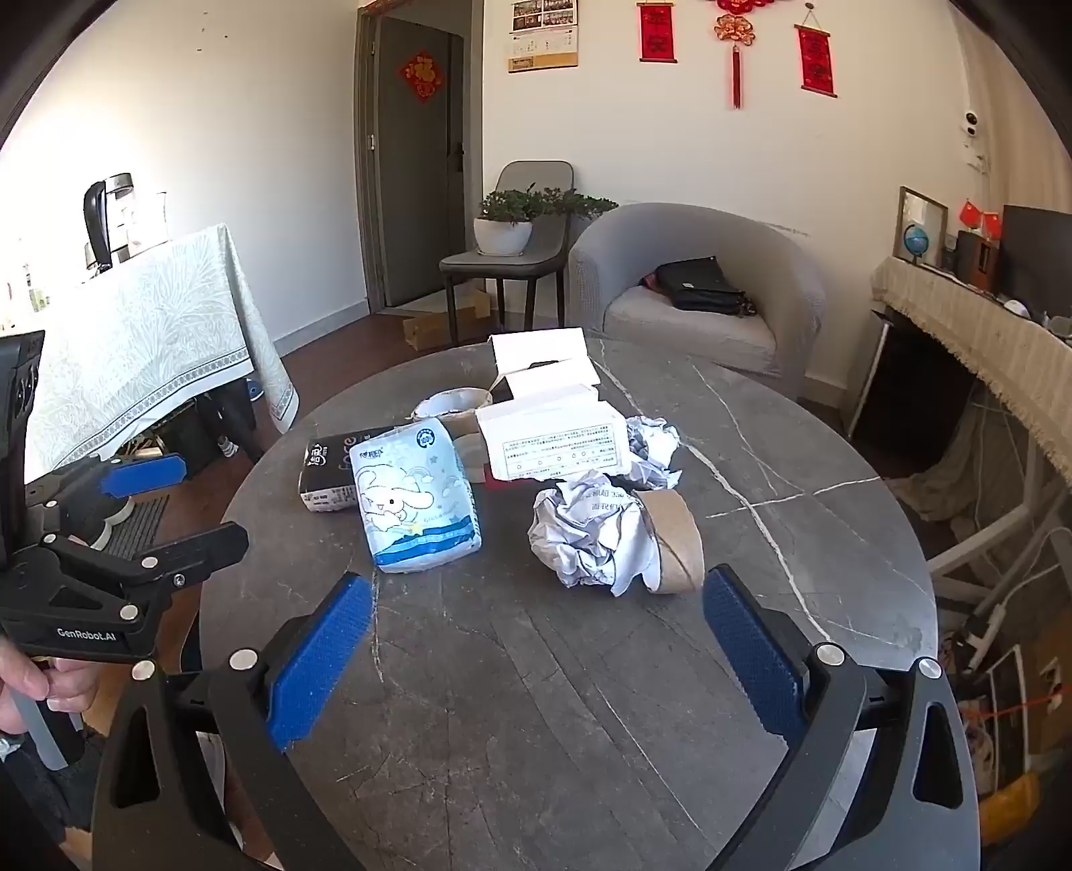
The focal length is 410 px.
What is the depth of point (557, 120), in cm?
128.6
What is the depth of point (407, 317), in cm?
220.1
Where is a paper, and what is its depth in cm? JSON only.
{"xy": [589, 533], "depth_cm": 17.4}
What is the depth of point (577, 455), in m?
0.211
